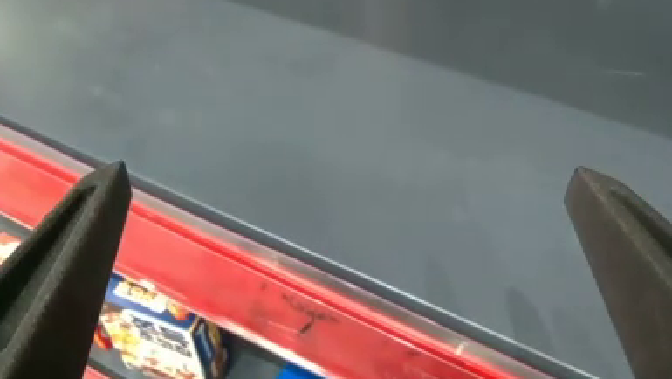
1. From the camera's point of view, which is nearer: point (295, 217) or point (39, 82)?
Looks like point (295, 217).
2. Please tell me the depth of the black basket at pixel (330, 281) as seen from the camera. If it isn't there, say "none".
none
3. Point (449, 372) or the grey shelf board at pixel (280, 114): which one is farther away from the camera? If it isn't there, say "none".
The grey shelf board at pixel (280, 114) sits farther back.
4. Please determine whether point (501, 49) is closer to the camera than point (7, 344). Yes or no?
No.
